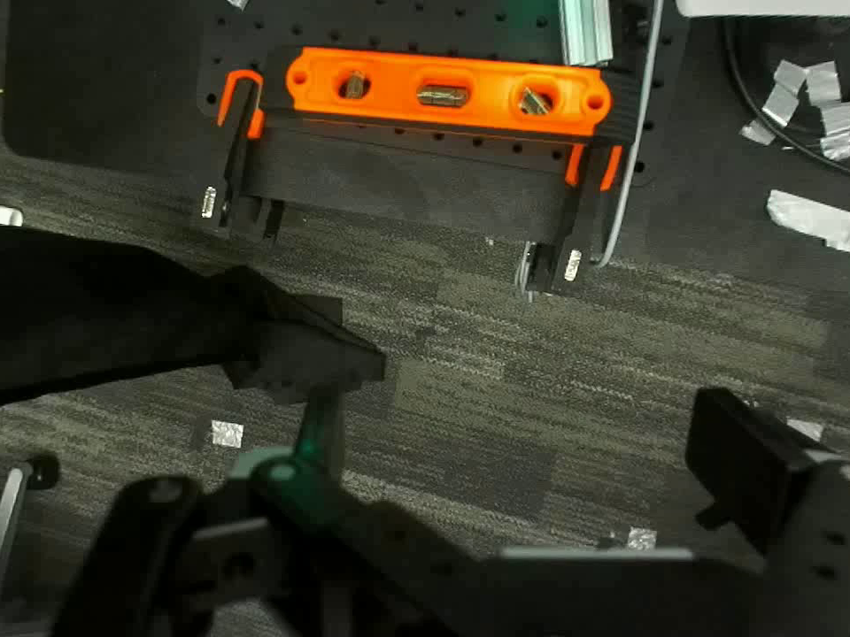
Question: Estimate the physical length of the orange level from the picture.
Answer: Approximately 19.8 centimetres

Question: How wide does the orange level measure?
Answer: Approximately 4.1 centimetres

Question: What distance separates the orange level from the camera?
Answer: Approximately 39.3 centimetres

